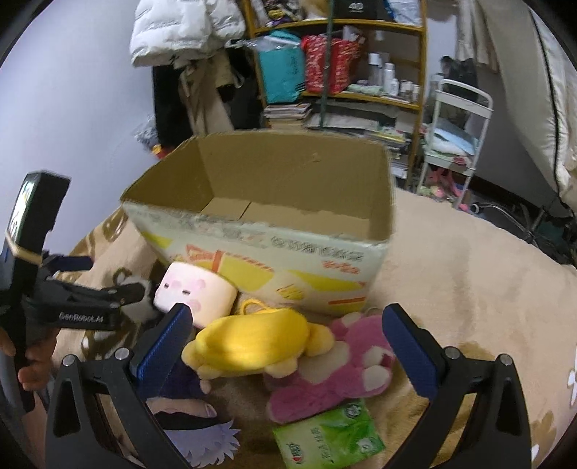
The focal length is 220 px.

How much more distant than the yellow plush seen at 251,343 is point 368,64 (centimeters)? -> By about 56.6 cm.
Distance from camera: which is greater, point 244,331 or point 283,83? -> Point 283,83 is farther.
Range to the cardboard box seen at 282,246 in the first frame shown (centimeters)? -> 14.3 cm.
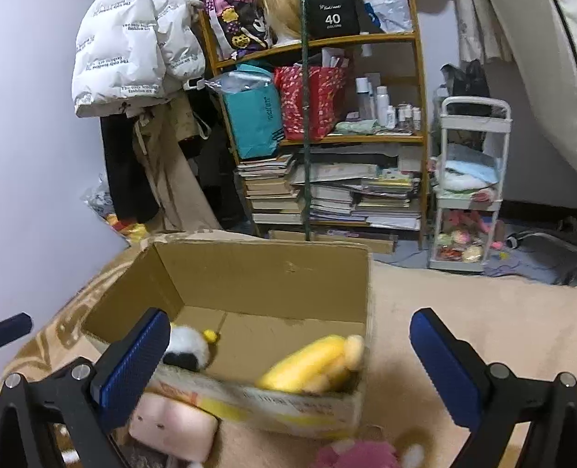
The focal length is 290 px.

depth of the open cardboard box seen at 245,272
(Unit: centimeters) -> Somewhere near 30.0 cm.
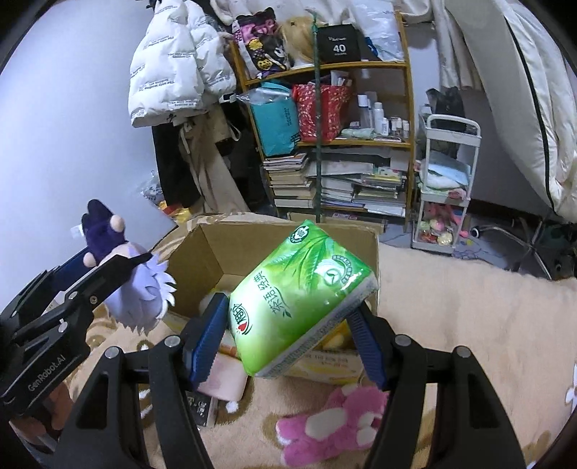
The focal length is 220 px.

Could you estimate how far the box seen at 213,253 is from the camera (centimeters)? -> That's 33.8 cm.
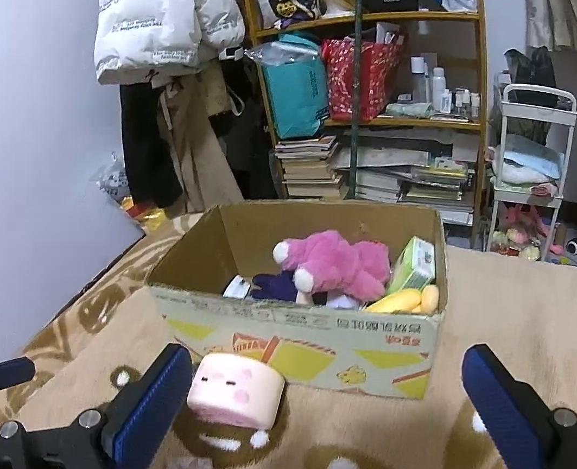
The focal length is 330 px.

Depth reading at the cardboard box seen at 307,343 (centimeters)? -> Roughly 24.1 cm.
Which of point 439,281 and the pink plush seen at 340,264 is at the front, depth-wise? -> The closer one is point 439,281.
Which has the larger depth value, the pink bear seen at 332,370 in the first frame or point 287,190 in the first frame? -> That's point 287,190 in the first frame.
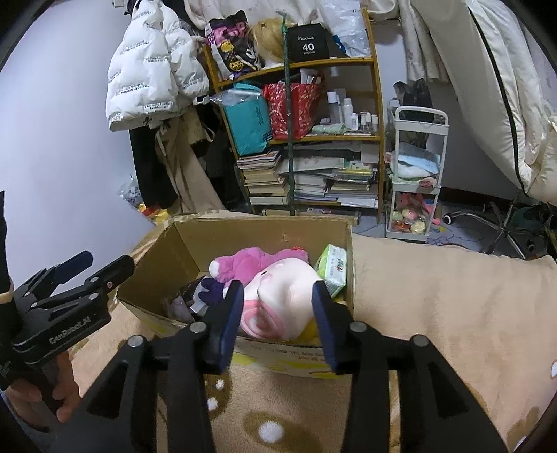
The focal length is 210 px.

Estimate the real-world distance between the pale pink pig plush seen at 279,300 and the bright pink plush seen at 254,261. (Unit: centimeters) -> Approximately 8.4 cm.
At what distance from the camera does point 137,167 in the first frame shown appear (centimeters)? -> Looks like 101.2 cm.
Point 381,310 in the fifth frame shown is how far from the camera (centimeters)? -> Roughly 24.2 cm.
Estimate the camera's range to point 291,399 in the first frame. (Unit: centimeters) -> Somewhere near 12.9 cm.
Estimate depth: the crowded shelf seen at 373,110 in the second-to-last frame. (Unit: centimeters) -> Roughly 92.5 cm.
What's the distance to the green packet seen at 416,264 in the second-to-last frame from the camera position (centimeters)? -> The depth is 27.9 cm.
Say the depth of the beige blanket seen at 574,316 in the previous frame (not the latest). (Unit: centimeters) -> Roughly 26.4 cm from the viewpoint.
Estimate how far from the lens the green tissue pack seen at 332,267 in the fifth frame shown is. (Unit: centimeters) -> Approximately 21.8 cm.
